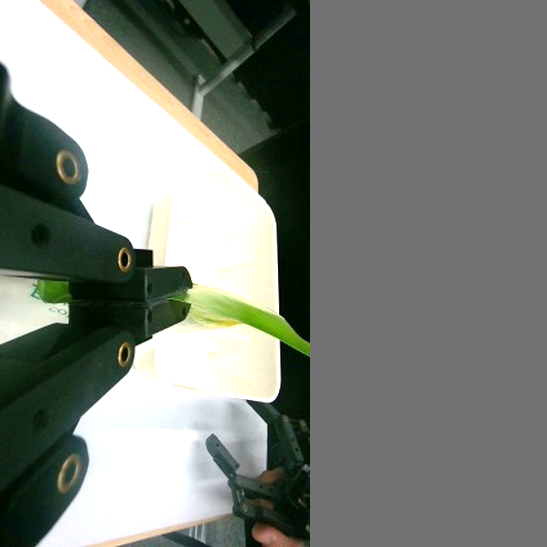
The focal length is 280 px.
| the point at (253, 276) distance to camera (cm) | 35.8 |
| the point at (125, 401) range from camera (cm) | 28.4 |
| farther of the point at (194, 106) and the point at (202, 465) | point at (194, 106) |
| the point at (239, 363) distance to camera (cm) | 33.5 |
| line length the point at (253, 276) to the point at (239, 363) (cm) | 10.9 |
